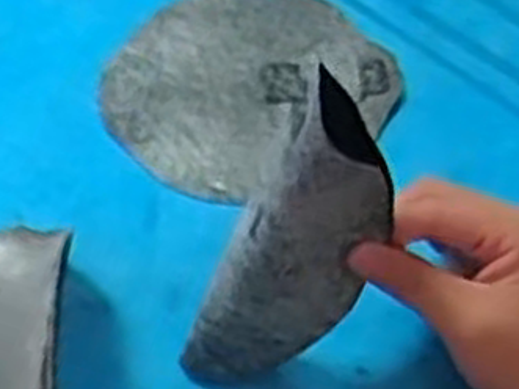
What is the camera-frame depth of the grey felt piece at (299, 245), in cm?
48.2
